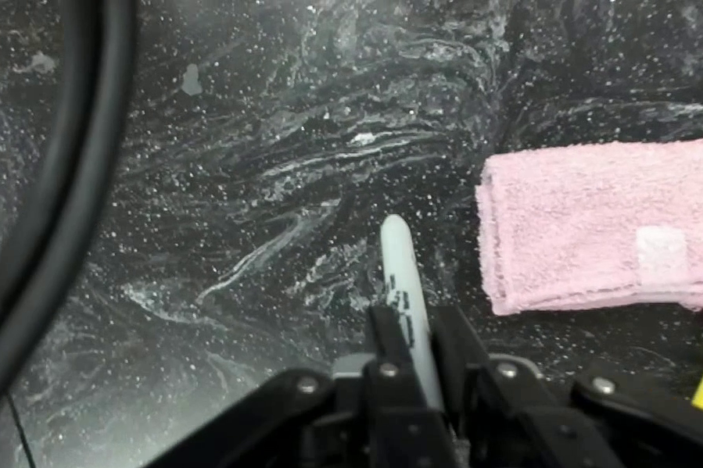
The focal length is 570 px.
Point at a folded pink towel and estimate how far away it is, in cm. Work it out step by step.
Location: (582, 219)
Edge pixels: (638, 143), (638, 302)
Apparent size = 302 - 143 = 159 px
Actual size ≈ 7.3 cm
Depth = focal length * actual size / apparent size = 570 * 7.3 / 159 = 26.2 cm
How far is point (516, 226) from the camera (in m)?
0.271
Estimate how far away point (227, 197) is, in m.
0.328
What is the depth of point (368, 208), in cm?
31.1
